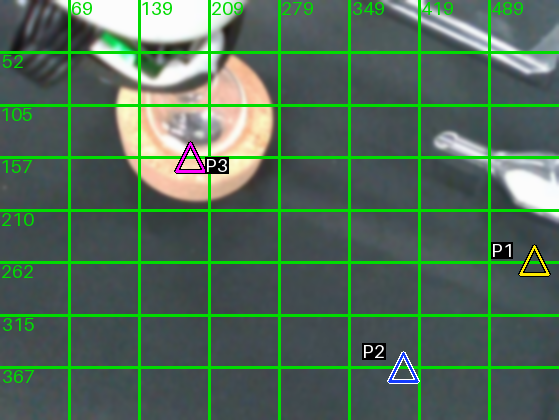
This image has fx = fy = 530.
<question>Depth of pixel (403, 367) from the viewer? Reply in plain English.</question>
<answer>From the lens, pixel (403, 367) is about 28.8cm away.</answer>
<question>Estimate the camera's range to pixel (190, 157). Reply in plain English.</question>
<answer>The distance from the camera to pixel (190, 157) is 26.6cm.</answer>
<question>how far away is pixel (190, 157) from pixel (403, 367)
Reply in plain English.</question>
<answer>In the real scene, pixel (403, 367) and pixel (190, 157) are separated by 15.8cm, point to point.</answer>
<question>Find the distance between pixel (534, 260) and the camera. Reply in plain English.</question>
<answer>By my estimate, pixel (534, 260) is 32.5cm from the camera.</answer>
